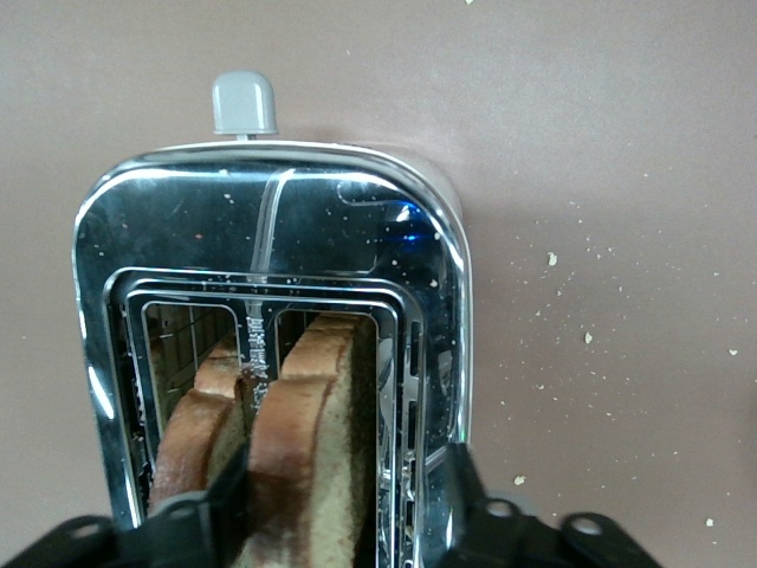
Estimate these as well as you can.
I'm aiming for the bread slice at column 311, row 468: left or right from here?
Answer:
Looks like left.
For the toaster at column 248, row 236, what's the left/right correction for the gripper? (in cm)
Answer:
For the toaster at column 248, row 236: 3 cm left.
